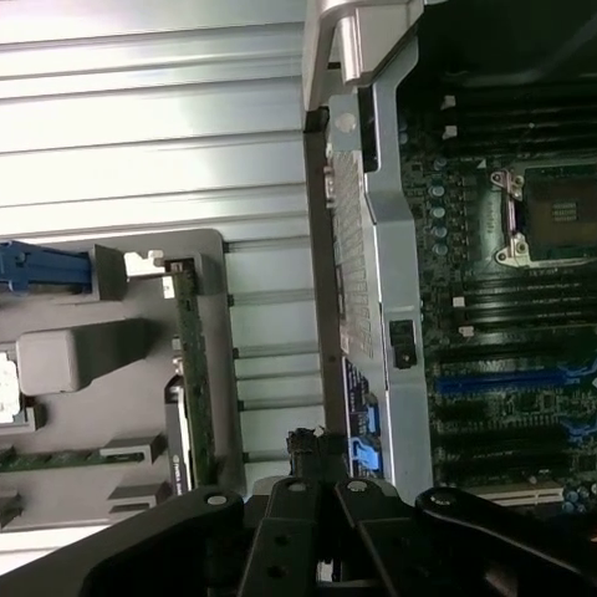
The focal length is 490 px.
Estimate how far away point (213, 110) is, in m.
0.36
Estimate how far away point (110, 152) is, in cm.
36.4
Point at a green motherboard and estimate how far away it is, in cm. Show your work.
Pixel: (547, 193)
Edge pixels: (544, 87), (544, 506)
Apparent size = 506 - 87 = 419 px
Physical size ≈ 29.7 cm
Distance from the camera = focal length · physical size / apparent size = 490 · 29.7 / 419 = 34.7 cm
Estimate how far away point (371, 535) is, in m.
0.09
